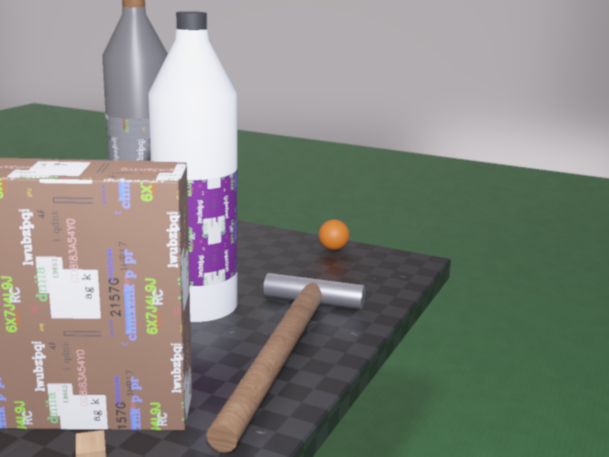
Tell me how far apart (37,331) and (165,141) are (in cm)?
24.2

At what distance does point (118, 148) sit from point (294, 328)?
42.9 centimetres

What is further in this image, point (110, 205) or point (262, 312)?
point (262, 312)

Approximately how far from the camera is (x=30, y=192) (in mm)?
571

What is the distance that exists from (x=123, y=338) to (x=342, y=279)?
0.383 meters

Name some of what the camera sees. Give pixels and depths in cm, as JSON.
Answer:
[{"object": "bottle", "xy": [209, 150], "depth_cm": 77.3}, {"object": "box", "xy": [75, 291], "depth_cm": 59.8}, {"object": "hammer", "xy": [277, 349], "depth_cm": 72.6}, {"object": "ball", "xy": [333, 235], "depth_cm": 101.5}]

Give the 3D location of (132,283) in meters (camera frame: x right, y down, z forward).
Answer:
(-0.130, 0.042, 0.597)

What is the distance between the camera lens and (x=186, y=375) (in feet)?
2.125

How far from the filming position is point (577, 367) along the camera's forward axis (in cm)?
266.4

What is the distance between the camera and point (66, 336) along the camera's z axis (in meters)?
0.610

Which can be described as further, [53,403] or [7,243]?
[53,403]

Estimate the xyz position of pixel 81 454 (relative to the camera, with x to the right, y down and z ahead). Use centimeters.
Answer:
(-15.8, 16.0, 55.8)

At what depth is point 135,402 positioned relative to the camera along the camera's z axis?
0.631 m

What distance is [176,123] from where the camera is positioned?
2.494ft

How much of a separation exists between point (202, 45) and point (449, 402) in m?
1.896

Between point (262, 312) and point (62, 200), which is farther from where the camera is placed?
point (262, 312)

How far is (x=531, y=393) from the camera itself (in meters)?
2.500

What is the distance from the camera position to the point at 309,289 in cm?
85.2
